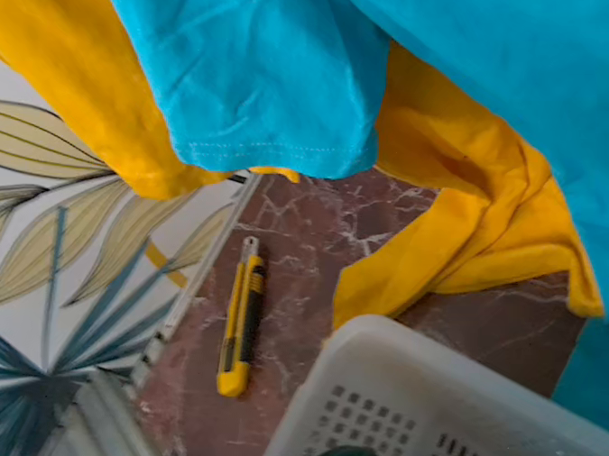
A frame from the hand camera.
Measure how far the surface at (25,50) and the surface at (325,396) are from each other. A rough figure will do.
Close to 257 mm.

How far is the surface at (0,301) from where the picture was taken? A rough figure will do.
The depth is 713 mm.

How much deeper does the surface at (25,50) sit in the image than the surface at (530,28)? A rough figure will do.
92 mm.

Tell me the distance from the viewpoint to the surface at (37,65). A rough figure will do.
The camera is 319 mm from the surface at (37,65).

depth check: the surface at (431,169) beyond the surface at (312,231)?
no

Checking: how far is the surface at (325,396) from my camera right now? A rough figure will do.
The depth is 409 mm.

